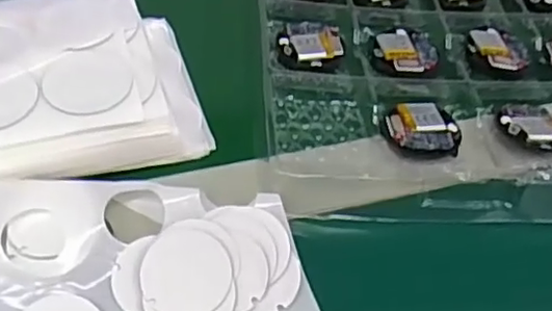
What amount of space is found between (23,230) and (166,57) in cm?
14.5

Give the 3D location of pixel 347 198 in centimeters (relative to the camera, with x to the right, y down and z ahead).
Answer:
(3.6, 2.2, 33.5)

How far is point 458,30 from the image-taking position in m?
0.429

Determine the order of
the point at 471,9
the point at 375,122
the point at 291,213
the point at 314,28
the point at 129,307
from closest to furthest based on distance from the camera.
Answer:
the point at 129,307
the point at 291,213
the point at 375,122
the point at 314,28
the point at 471,9

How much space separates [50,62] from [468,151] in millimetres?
225

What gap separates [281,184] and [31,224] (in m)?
0.120

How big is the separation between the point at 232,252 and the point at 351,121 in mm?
111

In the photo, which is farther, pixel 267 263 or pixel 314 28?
pixel 314 28

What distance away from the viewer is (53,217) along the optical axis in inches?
11.84

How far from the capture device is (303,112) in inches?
14.58

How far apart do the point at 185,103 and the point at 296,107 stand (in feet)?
0.212

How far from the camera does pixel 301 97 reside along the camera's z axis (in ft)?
1.248

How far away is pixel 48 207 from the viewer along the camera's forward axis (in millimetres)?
302

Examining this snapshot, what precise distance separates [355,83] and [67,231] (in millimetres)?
187

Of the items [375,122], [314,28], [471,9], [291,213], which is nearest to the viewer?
[291,213]

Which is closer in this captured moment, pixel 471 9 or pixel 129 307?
pixel 129 307

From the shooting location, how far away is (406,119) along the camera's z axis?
366 mm

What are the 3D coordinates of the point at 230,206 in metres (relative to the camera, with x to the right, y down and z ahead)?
(-0.022, 0.025, 0.318)

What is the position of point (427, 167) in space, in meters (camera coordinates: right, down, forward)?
(0.080, 0.007, 0.350)

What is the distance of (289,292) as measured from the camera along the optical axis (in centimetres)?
30.1

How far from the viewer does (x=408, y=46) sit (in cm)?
41.3

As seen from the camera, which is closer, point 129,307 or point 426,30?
point 129,307

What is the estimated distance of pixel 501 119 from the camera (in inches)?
14.54
